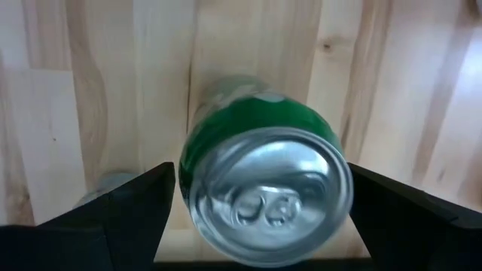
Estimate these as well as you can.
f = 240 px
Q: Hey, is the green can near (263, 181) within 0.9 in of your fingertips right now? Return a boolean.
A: false
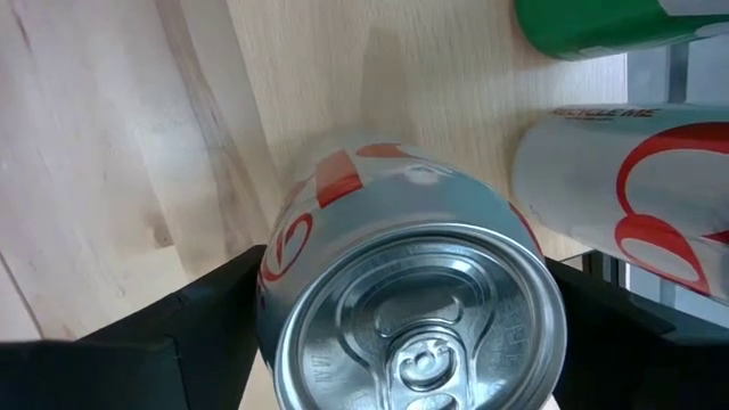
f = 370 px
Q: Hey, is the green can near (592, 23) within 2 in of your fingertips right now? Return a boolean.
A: false
